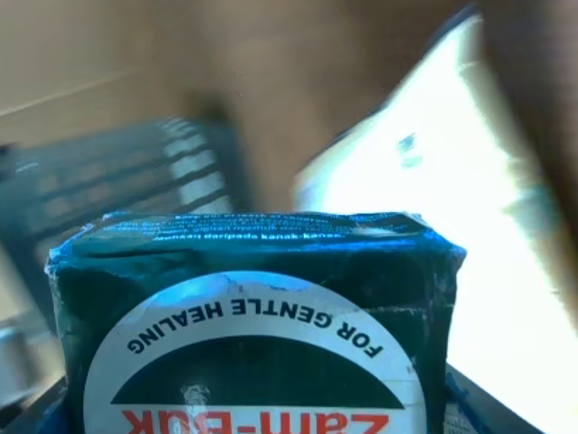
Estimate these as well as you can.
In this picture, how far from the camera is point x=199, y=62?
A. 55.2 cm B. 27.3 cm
A. 55.2 cm

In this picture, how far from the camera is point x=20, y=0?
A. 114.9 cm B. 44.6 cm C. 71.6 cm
C. 71.6 cm

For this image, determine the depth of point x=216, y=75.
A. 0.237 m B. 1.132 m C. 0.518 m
C. 0.518 m

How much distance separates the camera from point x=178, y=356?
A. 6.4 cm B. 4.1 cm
A. 6.4 cm

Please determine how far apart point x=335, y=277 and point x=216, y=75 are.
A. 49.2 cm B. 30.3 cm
A. 49.2 cm

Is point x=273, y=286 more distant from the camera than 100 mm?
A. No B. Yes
A. No

